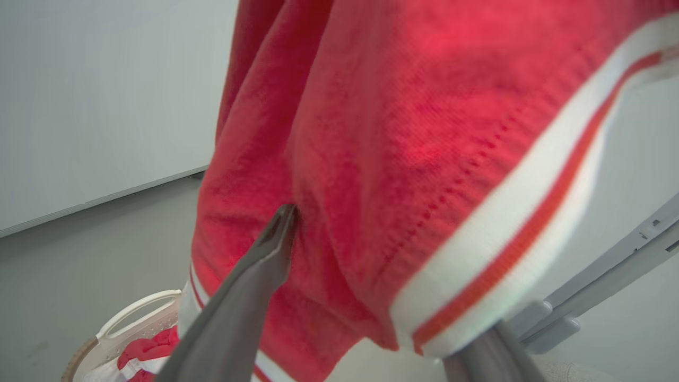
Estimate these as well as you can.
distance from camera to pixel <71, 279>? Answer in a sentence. Measured from the camera, pixel <71, 279> is 510mm away.
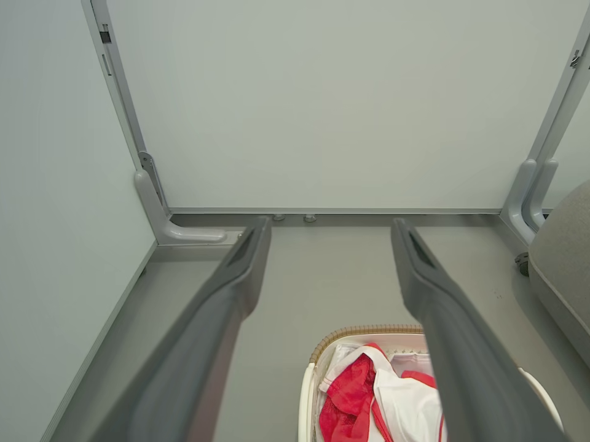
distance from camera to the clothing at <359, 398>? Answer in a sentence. Measured from the camera, the clothing at <359, 398> is 396mm away.
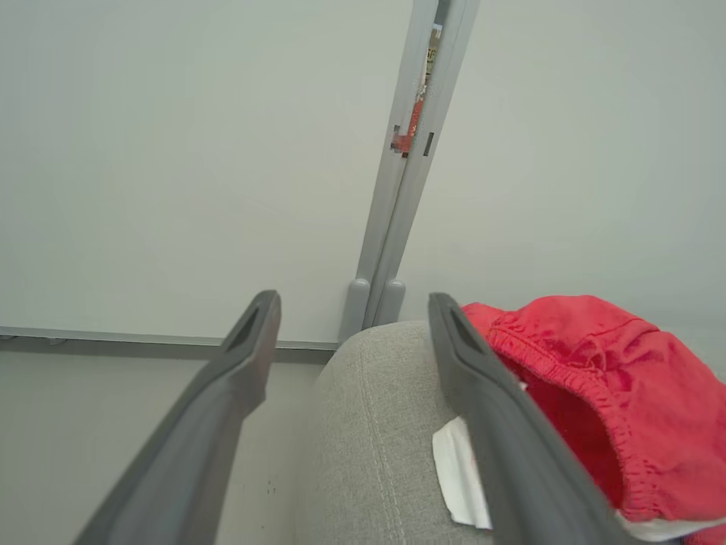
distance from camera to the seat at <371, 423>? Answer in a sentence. Measured from the camera, the seat at <371, 423> is 316mm away.
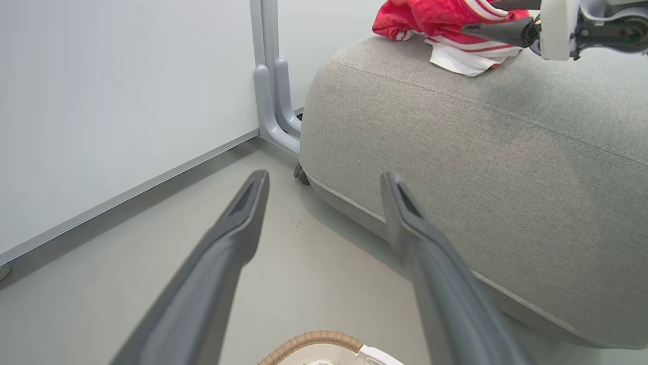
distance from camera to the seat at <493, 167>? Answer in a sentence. Measured from the camera, the seat at <493, 167> is 315mm away.
